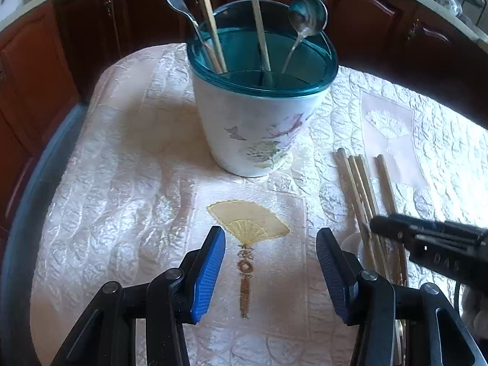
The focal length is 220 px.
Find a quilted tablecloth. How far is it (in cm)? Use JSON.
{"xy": [129, 175], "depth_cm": 19.4}
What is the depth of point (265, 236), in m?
0.189
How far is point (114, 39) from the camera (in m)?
0.641
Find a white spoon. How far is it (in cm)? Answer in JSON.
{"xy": [352, 244], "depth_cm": 19.5}
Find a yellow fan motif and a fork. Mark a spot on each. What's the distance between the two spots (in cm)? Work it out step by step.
Yellow fan motif: pixel (248, 222), depth ~ 19.4 cm
Fork: pixel (176, 3), depth ~ 11.3 cm
Gap in the image plane ~ 17.4 cm
Depth gap = 19.4 - 11.3 = 8.1 cm
Total distance = sqrt(gap in the image plane**2 + depth gap**2) = sqrt(17.4**2 + 8.1**2) = 19.2 cm
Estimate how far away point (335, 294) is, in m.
0.081
